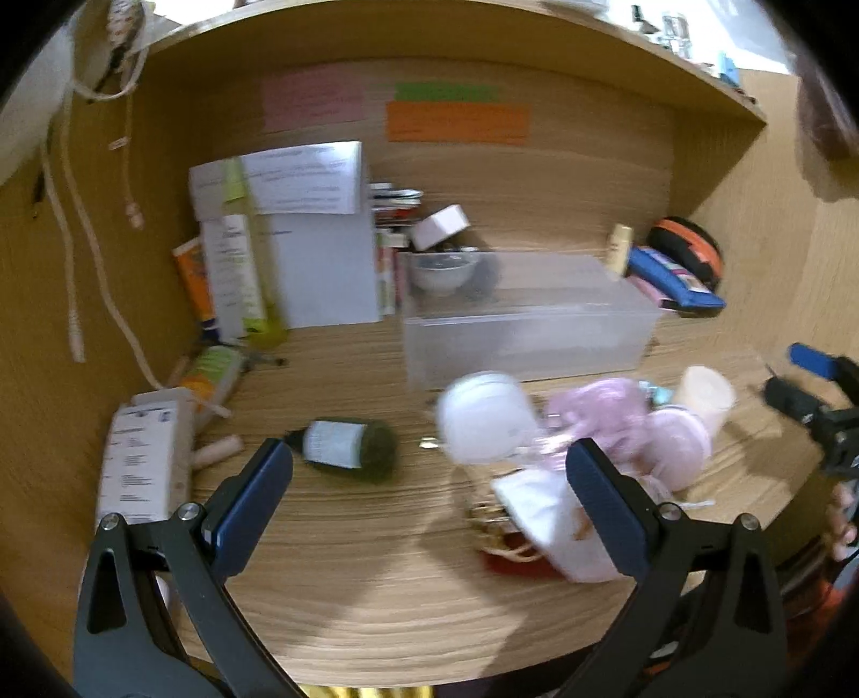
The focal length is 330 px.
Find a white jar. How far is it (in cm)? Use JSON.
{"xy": [483, 416], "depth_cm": 19.8}
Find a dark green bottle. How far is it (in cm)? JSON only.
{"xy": [344, 443], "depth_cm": 18.5}
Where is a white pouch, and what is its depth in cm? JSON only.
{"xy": [543, 518], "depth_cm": 15.1}
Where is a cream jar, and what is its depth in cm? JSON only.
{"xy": [704, 395], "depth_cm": 18.0}
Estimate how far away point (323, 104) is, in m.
0.338
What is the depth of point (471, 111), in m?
0.373
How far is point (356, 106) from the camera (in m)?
0.349
